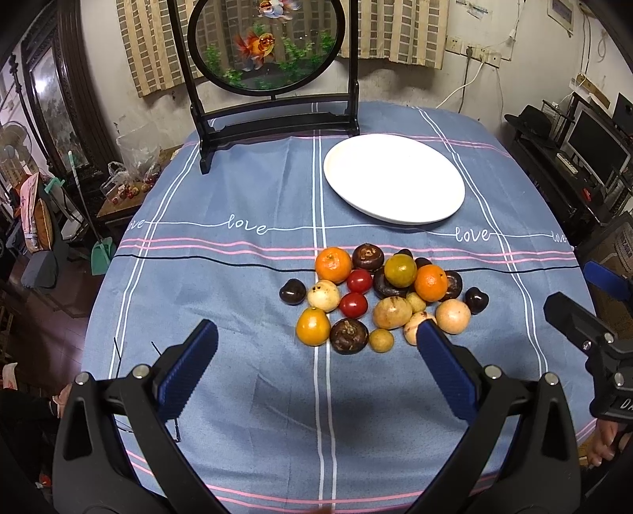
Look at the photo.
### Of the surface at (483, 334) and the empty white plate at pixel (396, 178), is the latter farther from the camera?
Yes.

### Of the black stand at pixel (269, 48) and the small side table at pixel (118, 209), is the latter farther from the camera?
Yes.

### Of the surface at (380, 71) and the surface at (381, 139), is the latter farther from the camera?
No.

